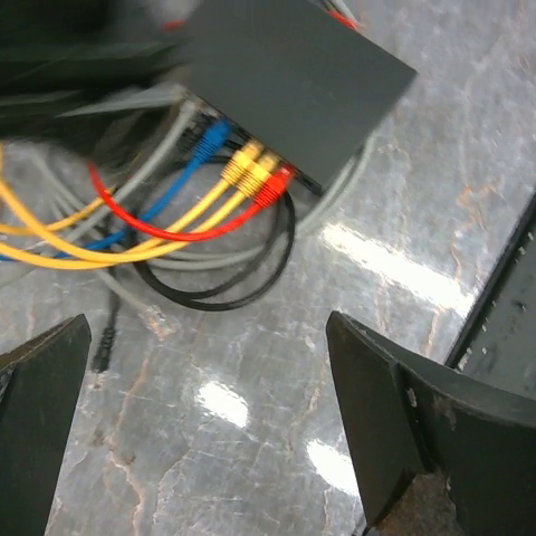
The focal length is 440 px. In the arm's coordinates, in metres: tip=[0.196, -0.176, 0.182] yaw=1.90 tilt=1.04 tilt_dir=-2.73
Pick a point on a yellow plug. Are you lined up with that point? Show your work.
Yellow plug: at (241, 161)
Where the gripper would land if lowered vertically: (245, 330)
Offset right in the image ≈ 0.002 m
Offset up in the image ≈ 0.119 m
Image right, in the arm's axes = (cos(yaw), sin(yaw)) = (cos(1.90), sin(1.90)) = (-0.323, 0.946)
Image up, in the arm's axes = (-sin(yaw), cos(yaw)) = (-0.946, -0.323)
Move = offset right * image right + offset up * image up = 0.002 * (-0.323, 0.946) + 0.119 * (-0.946, -0.323) = (-0.113, -0.037) m
New position = tip + move = (0.196, -0.176) + (-0.113, -0.037) = (0.083, -0.213) m
Length of the move = sqrt((-0.113)^2 + (-0.037)^2) = 0.119 m
Lined up (within 0.02 m)? 0.119 >= 0.02, so no
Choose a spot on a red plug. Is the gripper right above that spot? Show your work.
Red plug: at (276, 187)
Where the gripper would land if lowered vertically: (245, 330)
Offset right in the image ≈ 0.025 m
Offset up in the image ≈ 0.098 m
Image right, in the arm's axes = (cos(yaw), sin(yaw)) = (cos(1.90), sin(1.90)) = (-0.323, 0.946)
Image up, in the arm's axes = (-sin(yaw), cos(yaw)) = (-0.946, -0.323)
Move = offset right * image right + offset up * image up = 0.025 * (-0.323, 0.946) + 0.098 * (-0.946, -0.323) = (-0.101, -0.008) m
New position = tip + move = (0.196, -0.176) + (-0.101, -0.008) = (0.095, -0.184) m
Length of the move = sqrt((-0.101)^2 + (-0.008)^2) = 0.101 m
Lined up (within 0.02 m)? 0.101 >= 0.02, so no
